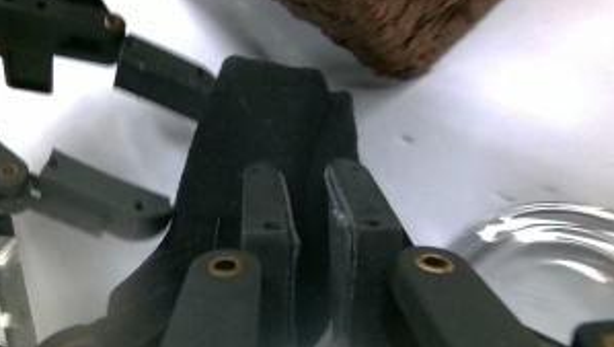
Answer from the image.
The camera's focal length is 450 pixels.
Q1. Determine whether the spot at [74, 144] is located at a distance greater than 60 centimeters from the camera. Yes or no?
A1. no

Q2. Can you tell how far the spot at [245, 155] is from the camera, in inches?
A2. It's roughly 4.0 inches from the lens.

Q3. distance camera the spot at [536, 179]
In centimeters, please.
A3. 13.0 centimeters, roughly.

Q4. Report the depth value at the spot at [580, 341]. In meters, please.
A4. Approximately 0.059 meters.

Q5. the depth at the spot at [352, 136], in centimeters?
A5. Around 11.5 centimeters.

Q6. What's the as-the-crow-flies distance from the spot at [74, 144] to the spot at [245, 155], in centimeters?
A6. My estimate is 17.9 centimeters.

